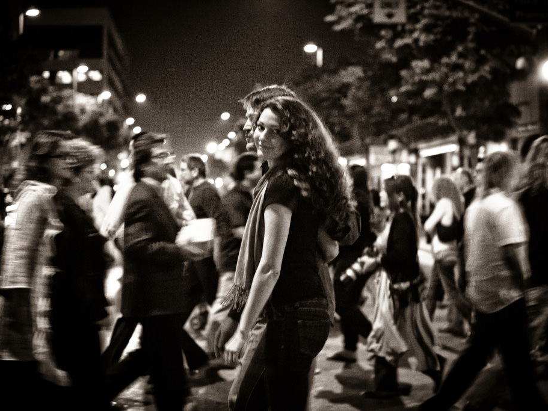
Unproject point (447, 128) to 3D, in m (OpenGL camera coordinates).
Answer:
(7.76, 3.44, -32.28)

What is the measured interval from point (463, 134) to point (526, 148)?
848 inches

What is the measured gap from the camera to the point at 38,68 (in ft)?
77.9

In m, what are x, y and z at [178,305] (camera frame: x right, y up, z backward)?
(-0.59, -0.62, -4.46)

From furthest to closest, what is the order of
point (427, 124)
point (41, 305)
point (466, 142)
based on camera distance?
point (427, 124) > point (466, 142) > point (41, 305)

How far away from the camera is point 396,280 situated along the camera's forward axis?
6.09 metres

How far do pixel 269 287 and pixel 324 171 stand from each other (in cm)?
54

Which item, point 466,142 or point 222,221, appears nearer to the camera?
point 222,221

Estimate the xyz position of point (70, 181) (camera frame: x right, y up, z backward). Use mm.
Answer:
(-1037, 122, -3664)

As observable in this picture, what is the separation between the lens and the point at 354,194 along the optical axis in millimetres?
7577

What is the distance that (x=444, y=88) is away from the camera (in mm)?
24140

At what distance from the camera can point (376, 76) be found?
29.6 m

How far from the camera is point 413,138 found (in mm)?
39969

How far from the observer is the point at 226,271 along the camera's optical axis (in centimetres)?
669

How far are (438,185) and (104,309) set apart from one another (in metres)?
5.71

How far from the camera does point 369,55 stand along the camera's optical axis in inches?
1710

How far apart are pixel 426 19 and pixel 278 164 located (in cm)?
2152

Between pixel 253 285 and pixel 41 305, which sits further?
pixel 41 305

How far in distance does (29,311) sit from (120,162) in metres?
71.6

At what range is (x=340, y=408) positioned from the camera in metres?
5.65

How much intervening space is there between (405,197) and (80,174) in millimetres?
3179

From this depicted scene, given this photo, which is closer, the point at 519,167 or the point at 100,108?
the point at 519,167

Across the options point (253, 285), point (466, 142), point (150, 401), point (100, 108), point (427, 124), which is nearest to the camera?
point (253, 285)
